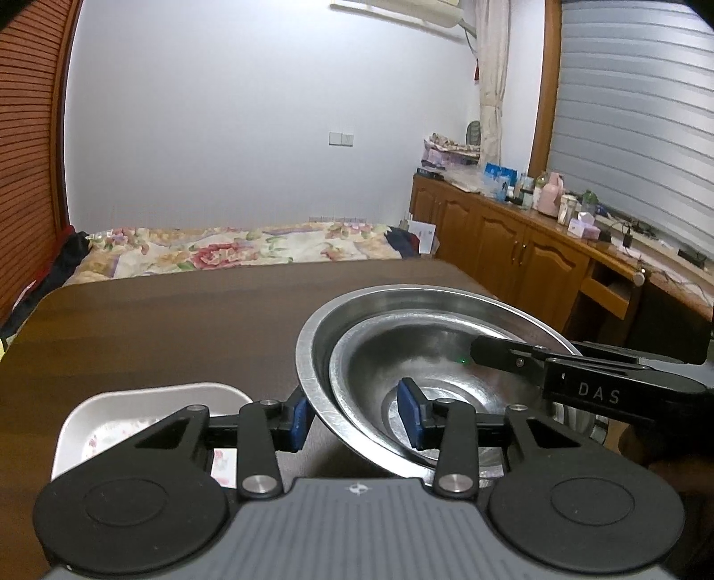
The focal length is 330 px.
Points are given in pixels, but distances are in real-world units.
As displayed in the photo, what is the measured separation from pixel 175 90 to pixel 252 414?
2.243 m

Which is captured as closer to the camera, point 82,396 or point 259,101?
point 82,396

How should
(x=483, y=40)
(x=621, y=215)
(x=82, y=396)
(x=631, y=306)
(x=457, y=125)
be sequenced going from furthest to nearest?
(x=457, y=125), (x=483, y=40), (x=621, y=215), (x=631, y=306), (x=82, y=396)

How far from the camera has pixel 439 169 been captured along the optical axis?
205.8cm

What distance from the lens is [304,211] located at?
218.3cm

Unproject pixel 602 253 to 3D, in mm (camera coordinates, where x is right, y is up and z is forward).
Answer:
(950, 220, 1035)

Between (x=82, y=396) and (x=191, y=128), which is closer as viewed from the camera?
(x=82, y=396)

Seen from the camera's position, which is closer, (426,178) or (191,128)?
(191,128)

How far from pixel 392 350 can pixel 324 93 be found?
2.175 meters

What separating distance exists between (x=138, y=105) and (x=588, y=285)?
2600 mm

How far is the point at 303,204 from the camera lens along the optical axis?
215.9cm

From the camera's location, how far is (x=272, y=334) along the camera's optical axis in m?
0.331

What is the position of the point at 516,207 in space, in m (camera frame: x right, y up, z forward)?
(0.830, 0.547, 1.576)

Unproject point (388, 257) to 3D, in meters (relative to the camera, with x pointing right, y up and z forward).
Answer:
(0.115, 0.211, 1.341)

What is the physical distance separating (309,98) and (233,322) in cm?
201.8

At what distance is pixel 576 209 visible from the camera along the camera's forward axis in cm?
131.7

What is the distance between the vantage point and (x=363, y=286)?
452mm

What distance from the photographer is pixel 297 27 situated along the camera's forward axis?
1.513 meters

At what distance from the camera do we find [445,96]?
2.056 metres

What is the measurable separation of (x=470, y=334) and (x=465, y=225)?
5.867ft

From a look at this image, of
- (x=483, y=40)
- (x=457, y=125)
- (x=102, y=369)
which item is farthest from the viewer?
(x=457, y=125)

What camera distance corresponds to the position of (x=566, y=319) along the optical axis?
122.0 centimetres

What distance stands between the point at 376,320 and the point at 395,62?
7.832ft
